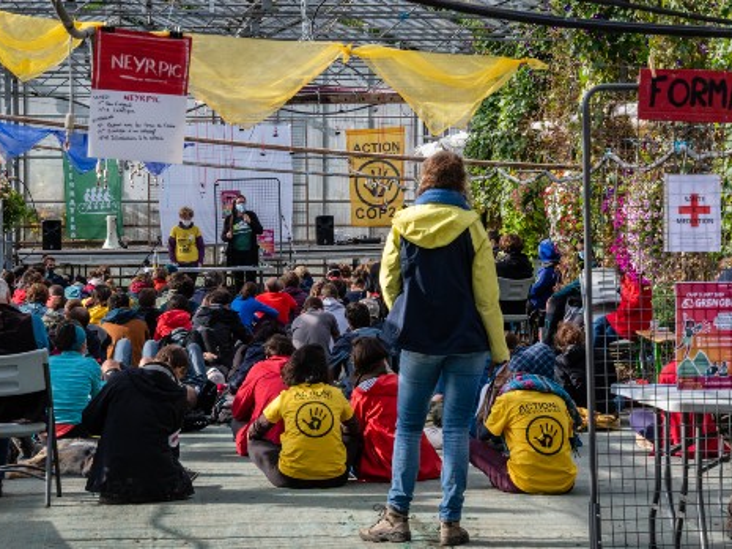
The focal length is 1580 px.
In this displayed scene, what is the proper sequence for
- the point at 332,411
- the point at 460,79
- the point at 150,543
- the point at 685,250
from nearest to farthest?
the point at 685,250, the point at 150,543, the point at 332,411, the point at 460,79

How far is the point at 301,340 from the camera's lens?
527 inches

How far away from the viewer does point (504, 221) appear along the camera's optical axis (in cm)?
2181

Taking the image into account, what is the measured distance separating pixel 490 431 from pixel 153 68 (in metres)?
2.87

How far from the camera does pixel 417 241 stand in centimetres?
702

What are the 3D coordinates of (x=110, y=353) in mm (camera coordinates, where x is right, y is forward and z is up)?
(-2185, 13535, -674)

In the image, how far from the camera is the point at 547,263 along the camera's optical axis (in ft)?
55.5

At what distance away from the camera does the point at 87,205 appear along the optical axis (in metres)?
34.1

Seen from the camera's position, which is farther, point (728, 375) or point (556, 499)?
point (556, 499)

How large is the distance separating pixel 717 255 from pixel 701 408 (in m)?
4.32

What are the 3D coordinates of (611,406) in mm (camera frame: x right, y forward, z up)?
(1918, 12333, -1033)

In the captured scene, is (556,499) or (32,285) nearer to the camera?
(556,499)

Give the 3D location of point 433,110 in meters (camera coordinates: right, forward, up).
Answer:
(0.47, 11.02, 1.14)

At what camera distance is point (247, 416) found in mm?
10415

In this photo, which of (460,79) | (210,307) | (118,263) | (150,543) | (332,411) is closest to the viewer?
(150,543)

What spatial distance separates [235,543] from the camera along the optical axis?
7.39 metres

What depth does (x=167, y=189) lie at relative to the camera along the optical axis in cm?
3182

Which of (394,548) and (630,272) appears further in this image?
(630,272)

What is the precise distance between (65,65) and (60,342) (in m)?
25.8

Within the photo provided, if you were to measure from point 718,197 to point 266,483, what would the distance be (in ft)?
13.1

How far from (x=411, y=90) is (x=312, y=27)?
58.2 feet

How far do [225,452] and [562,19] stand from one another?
5805mm

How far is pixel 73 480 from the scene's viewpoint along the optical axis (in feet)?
31.6
